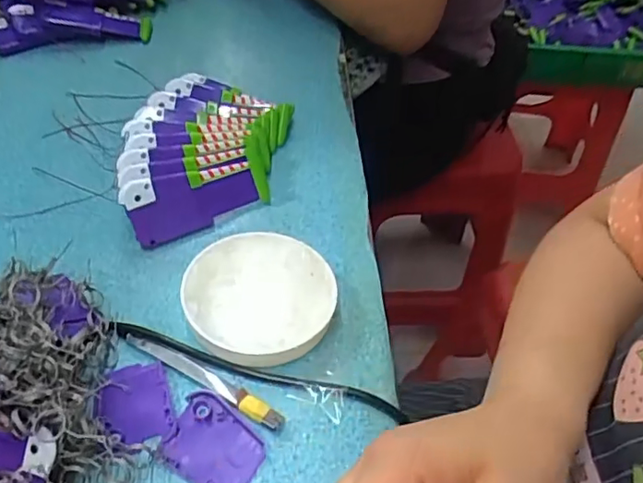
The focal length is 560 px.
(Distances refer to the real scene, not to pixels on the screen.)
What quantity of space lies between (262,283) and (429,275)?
3.638ft

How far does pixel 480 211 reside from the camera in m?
1.00

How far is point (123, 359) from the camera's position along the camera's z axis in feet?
1.22

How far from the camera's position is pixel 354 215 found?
483 millimetres

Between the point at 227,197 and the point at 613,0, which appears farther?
the point at 613,0

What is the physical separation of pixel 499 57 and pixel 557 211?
75.0cm

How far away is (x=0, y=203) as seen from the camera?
1.521ft

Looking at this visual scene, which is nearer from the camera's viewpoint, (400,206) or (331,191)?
(331,191)

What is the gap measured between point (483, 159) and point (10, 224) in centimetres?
71.3

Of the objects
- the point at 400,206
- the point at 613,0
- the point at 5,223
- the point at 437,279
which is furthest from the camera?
the point at 437,279

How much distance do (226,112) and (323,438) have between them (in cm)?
31.1

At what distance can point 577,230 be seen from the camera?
0.40 m

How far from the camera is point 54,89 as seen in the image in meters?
0.57

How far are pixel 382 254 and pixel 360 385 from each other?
41.99 inches

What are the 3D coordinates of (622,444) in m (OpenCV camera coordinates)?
(0.142, 0.097, 0.276)

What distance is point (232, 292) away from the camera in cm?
39.8

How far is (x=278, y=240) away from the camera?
1.392 ft

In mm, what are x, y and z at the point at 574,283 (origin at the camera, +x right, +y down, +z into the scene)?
(151, 27, 357)

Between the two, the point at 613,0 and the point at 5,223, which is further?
the point at 613,0

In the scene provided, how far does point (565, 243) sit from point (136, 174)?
0.31m

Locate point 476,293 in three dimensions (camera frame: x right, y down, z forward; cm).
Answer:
(29.2, 10.2, 110.7)

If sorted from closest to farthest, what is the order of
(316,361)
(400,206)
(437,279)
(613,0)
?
1. (316,361)
2. (400,206)
3. (613,0)
4. (437,279)

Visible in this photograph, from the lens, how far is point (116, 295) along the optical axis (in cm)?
40.6
